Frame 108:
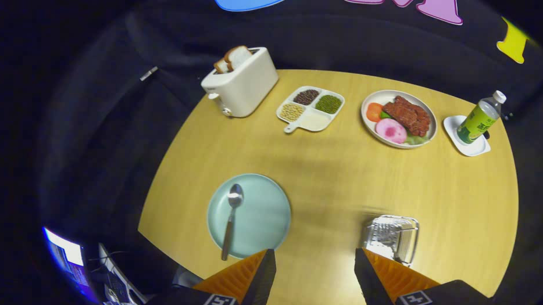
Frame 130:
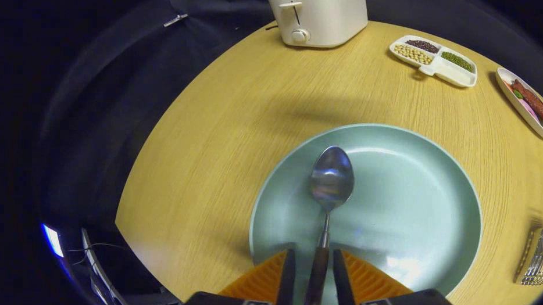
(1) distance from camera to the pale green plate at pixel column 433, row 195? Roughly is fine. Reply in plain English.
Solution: Somewhere near 121 mm.
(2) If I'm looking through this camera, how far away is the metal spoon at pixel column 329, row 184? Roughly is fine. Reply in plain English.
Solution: The camera is 155 mm from the metal spoon at pixel column 329, row 184.
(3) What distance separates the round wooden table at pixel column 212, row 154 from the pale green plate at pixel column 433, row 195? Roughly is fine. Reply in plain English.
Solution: Looks like 260 mm.
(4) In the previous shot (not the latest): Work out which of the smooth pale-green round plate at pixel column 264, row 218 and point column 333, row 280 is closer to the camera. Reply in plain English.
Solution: It's point column 333, row 280.
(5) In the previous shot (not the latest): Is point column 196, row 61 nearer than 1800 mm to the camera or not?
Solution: yes
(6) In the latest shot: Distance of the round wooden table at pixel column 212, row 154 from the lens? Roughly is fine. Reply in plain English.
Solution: The depth is 248 mm.
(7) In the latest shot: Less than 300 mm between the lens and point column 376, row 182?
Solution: yes
